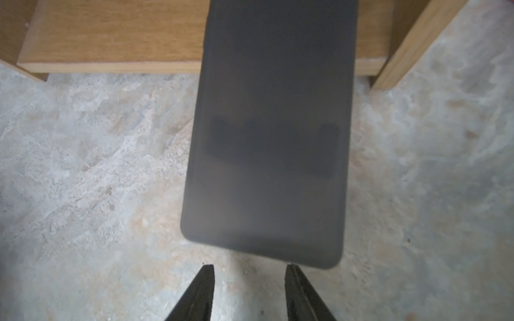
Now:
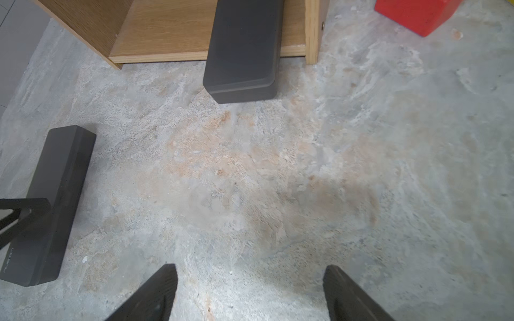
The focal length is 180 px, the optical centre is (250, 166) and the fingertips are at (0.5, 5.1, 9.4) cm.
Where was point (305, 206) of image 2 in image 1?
out of view
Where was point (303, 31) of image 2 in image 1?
[389, 35]
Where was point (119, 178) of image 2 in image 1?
[55, 279]
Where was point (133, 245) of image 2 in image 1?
out of view
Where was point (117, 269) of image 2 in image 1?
out of view
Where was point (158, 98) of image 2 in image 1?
[111, 137]
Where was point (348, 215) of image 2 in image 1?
out of view
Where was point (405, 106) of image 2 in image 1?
out of view
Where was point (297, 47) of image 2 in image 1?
[368, 62]
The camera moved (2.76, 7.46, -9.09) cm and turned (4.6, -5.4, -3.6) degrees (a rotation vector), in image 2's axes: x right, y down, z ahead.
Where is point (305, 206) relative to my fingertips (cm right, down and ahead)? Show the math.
Match in image 1: out of view, so can't triangulate
Depth by eye ~ 16.4 cm
Right of the camera ~ 5.0 cm
Down from the camera ~ 3.3 cm
From the fingertips = (right, down, depth) - fingertips = (5.0, 3.3, 16.4) - (0.5, 5.1, 9.4) = (4.5, -1.8, 7.0) cm
Would closing now pinch that exact spot? no
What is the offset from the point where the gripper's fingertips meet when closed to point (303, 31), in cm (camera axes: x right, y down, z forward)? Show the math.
Match in image 1: (389, 35)
Lens distortion: small
With the camera's turn undone = (389, 35) rotated by (-4.6, 5.4, 3.6) degrees = (418, 56)
Parallax in x = 418 - 303 = 115 px
Pixels from centre = 418 - 250 = 168 px
Depth = (focal length * move right - pixels from centre * move ahead) / parallax = (180 * 2.76 - 168 * (-9.09)) / 115 = (496.8 - (-1527.12)) / 115 = 2023.92 / 115 = 17.6 cm
Right of the camera ~ 5.3 cm
Down from the camera ~ -12.3 cm
From the fingertips = (right, down, depth) - fingertips = (5.3, -12.3, 17.6) - (0.5, 5.1, 9.4) = (4.8, -17.4, 8.2) cm
Would closing now pinch that exact spot? no
